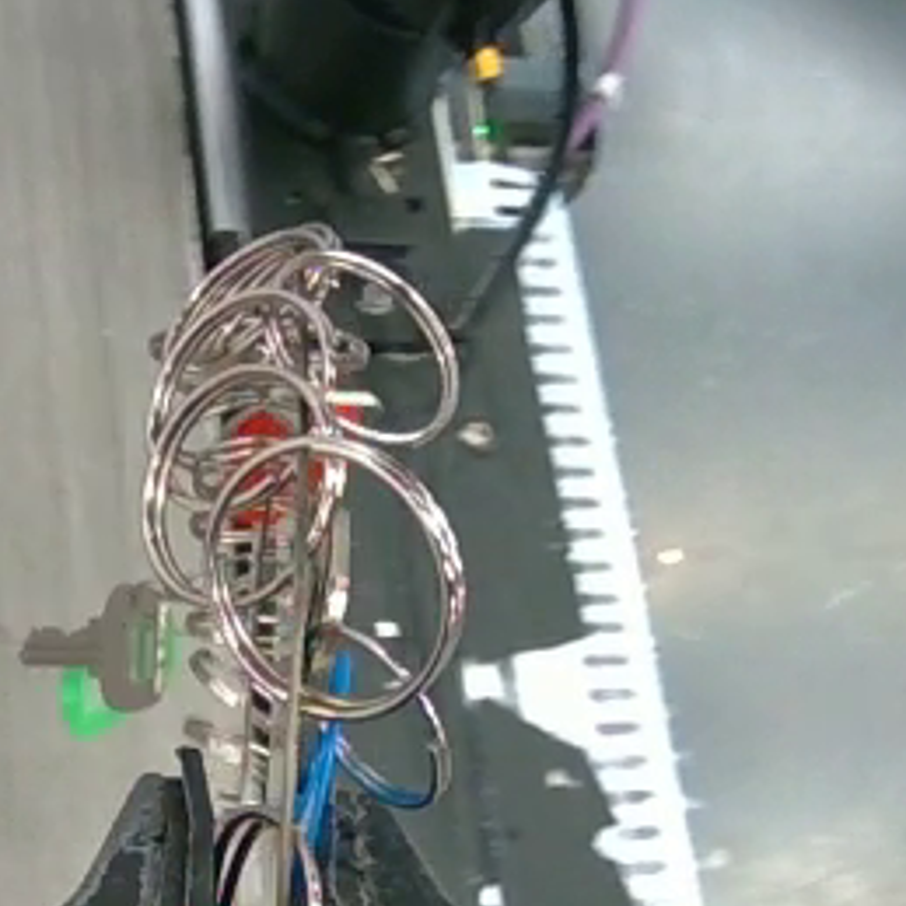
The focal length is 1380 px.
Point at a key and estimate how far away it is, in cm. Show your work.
Position in the image: (120, 645)
Opposite edges: (22, 648), (162, 648)
Span in the image = 162 - 22 = 140 px
True span ≈ 4.0 cm
Depth = focal length × true span / span in the image = 1380 × 4.0 / 140 = 39.4 cm
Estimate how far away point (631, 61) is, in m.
0.51
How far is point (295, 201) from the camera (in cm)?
44.3
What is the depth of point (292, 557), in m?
0.12
